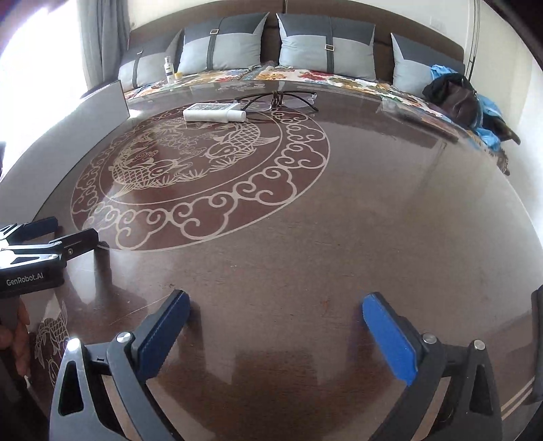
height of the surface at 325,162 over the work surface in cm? Approx. 0cm
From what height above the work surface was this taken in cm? Approx. 12cm
